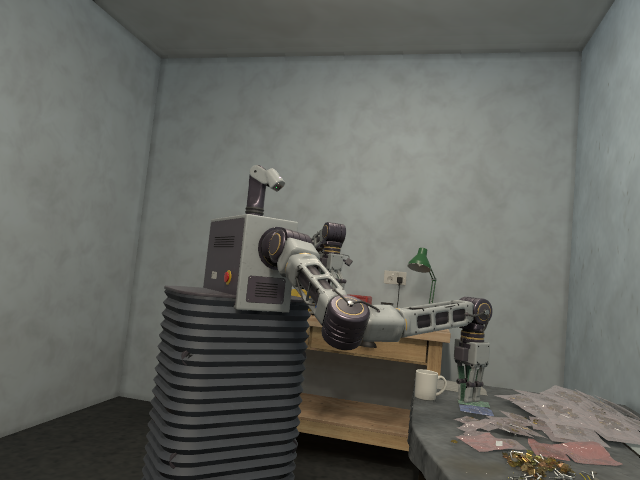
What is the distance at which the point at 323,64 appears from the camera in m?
3.374

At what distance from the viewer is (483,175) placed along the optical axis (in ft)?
10.004

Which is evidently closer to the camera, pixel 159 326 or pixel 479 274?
pixel 479 274

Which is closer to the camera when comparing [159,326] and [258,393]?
[258,393]

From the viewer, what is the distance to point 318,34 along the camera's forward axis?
3.088 meters

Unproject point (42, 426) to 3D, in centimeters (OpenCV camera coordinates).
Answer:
(-162.2, 109.0, 275.0)

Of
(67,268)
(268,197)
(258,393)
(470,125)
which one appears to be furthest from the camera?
(268,197)

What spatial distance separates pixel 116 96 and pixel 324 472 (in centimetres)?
272.7

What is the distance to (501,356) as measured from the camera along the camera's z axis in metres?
2.921

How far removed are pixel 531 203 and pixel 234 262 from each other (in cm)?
221.3

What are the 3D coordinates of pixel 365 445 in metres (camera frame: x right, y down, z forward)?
(0.285, 1.288, 2.950)

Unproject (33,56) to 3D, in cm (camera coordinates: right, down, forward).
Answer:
(-155.4, -99.5, 255.2)

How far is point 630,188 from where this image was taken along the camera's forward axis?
6.783ft

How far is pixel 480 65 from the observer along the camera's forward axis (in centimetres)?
312.0

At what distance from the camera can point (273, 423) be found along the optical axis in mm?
1498

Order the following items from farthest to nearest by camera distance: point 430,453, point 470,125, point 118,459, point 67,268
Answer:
point 470,125, point 67,268, point 118,459, point 430,453

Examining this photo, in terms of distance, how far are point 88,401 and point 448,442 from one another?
2760 mm

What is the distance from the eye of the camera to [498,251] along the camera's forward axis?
2984mm

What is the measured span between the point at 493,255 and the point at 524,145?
0.733m

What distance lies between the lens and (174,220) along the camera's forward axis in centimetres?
352.7

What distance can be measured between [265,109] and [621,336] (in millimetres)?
2602

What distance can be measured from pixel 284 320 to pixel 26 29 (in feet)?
7.283

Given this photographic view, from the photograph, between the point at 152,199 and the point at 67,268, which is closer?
the point at 67,268
